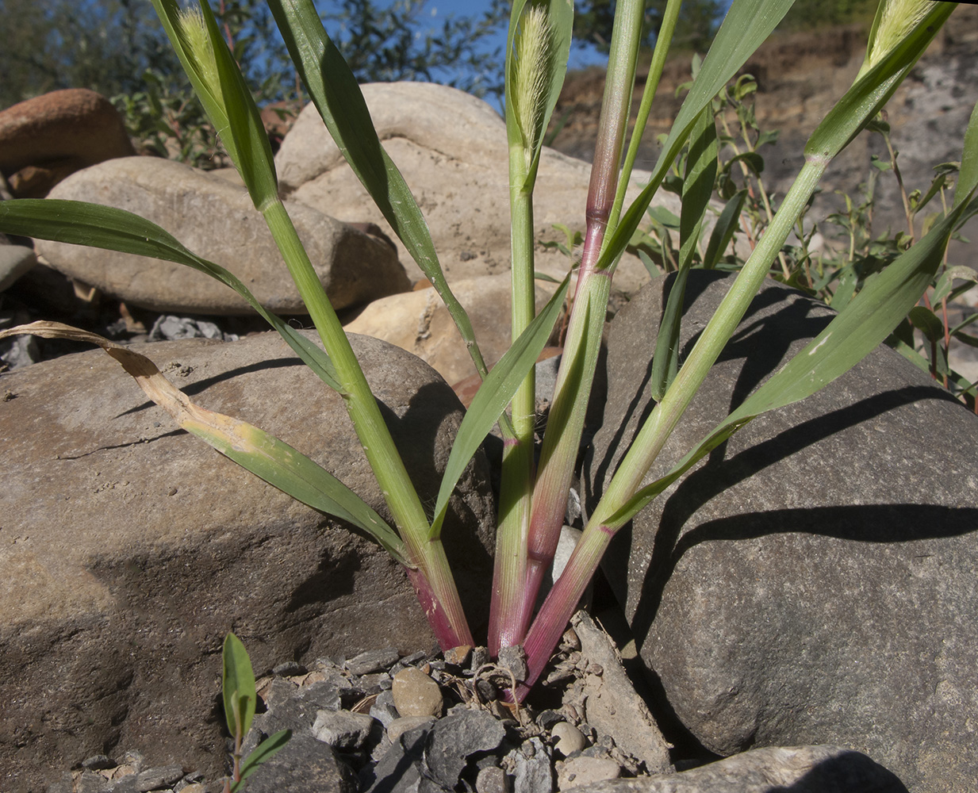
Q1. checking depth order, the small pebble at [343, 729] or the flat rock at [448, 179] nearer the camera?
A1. small pebble

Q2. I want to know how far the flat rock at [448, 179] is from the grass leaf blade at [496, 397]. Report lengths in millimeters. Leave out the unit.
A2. 206

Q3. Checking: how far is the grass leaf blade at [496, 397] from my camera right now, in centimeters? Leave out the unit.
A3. 13.4

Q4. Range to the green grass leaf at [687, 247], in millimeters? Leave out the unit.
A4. 152

